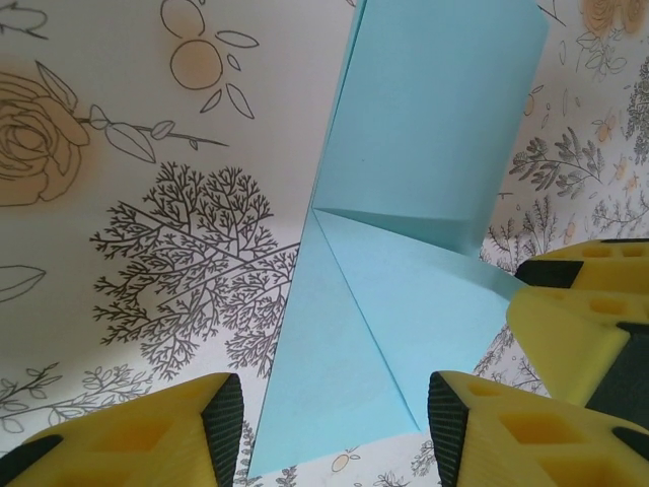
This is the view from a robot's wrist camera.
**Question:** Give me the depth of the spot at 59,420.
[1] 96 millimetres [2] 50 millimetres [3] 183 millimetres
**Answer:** [1]

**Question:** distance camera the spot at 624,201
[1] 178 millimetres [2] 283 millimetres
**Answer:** [2]

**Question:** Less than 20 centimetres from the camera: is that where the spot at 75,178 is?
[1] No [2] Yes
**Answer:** [2]

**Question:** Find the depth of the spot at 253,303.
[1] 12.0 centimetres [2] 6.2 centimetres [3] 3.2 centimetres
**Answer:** [1]

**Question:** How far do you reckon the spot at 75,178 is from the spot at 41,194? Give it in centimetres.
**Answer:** 0.7 centimetres.

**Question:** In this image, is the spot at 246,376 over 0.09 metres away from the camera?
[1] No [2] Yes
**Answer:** [2]

